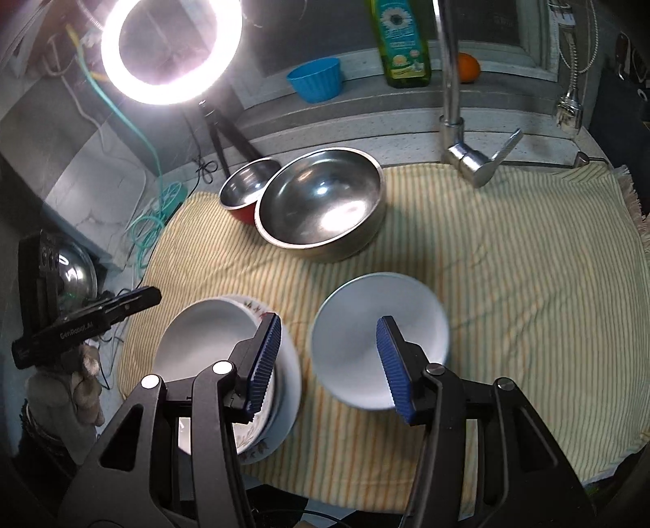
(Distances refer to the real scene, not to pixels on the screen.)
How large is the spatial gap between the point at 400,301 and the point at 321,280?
0.345 ft

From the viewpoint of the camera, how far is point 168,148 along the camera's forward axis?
538mm

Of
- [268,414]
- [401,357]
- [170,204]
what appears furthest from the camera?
[170,204]

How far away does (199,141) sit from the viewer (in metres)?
0.516

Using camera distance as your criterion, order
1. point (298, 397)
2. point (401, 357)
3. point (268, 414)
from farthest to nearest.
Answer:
1. point (298, 397)
2. point (268, 414)
3. point (401, 357)

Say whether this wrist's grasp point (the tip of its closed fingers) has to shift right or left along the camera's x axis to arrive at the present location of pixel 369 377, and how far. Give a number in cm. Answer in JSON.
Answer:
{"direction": "right", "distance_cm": 3.8}

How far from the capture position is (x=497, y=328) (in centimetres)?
19.6

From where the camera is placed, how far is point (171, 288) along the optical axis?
371 millimetres

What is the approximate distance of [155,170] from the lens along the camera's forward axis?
614mm

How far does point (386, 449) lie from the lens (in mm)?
177

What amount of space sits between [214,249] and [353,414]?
0.311m

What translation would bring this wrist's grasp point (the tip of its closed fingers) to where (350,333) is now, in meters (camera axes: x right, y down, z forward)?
(0.020, 0.032, 0.089)

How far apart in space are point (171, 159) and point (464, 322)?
760 millimetres

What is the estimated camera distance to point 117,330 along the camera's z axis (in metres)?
0.424

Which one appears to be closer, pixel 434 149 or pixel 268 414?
pixel 268 414

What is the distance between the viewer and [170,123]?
46.4 cm

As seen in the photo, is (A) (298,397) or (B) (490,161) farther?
(B) (490,161)

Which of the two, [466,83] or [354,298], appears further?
[466,83]

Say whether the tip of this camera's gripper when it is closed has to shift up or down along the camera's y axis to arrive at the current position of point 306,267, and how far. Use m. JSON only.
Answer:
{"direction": "up", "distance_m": 0.024}

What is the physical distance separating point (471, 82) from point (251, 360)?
20.87 inches

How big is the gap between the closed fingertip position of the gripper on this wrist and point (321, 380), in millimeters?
75

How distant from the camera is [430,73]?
0.330m

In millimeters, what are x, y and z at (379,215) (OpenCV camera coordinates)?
(51, -41, 235)

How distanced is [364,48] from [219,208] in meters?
0.451

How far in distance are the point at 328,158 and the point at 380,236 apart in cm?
11.5

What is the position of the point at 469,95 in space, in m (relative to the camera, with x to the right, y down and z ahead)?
(0.256, -0.291, 0.325)

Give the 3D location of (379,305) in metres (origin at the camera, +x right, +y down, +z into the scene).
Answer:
(0.047, 0.042, 0.215)
